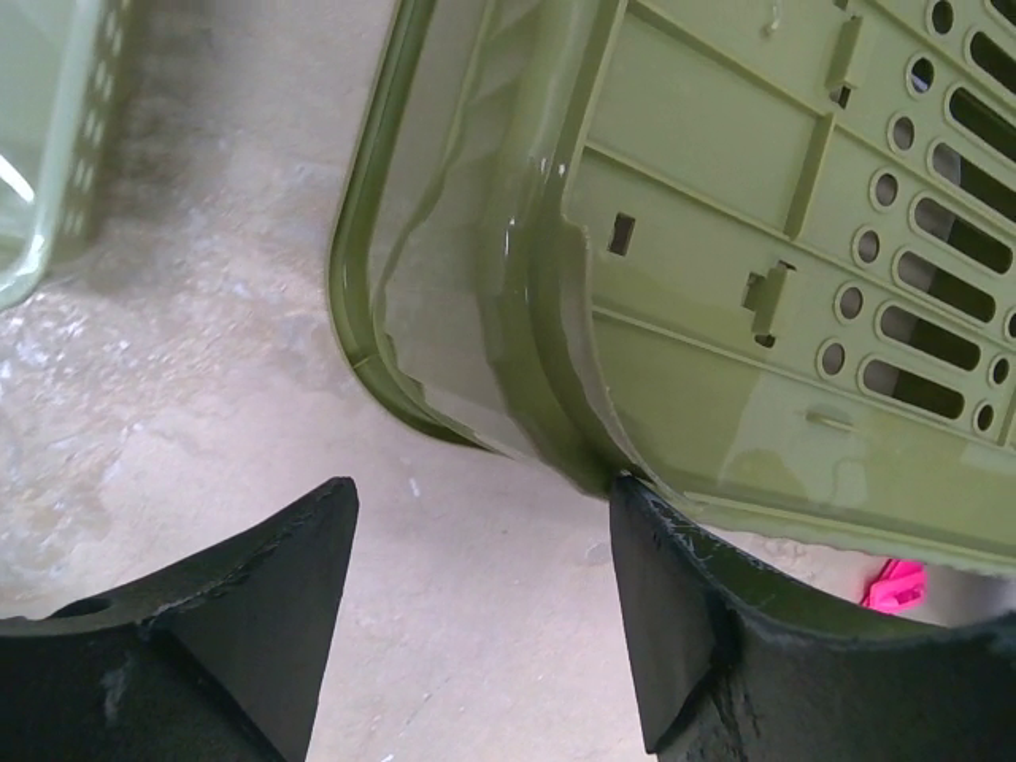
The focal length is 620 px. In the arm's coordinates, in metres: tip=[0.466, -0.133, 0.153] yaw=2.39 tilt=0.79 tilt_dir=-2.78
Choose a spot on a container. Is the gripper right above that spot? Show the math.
Container: pixel (762, 238)
Spot straight below the gripper: (367, 403)
Offset right in the picture ≈ 0.074 m
Offset up in the picture ≈ 0.061 m
Picture right, in the arm's axes = (cos(yaw), sin(yaw)) = (cos(2.39), sin(2.39)) = (-0.731, 0.683)
Picture up, in the arm's axes = (-sin(yaw), cos(yaw)) = (-0.683, -0.731)
Move = offset right × picture right + offset up × picture up = 0.074 × (-0.731, 0.683) + 0.061 × (-0.683, -0.731) = (-0.096, 0.006) m
Goal = tip + move = (0.466, -0.133) + (-0.096, 0.006) = (0.370, -0.127) m
Length of the move = √((-0.096)² + 0.006²) = 0.096 m
Lined up (within 0.02 m)? 0.096 ≥ 0.02, so no
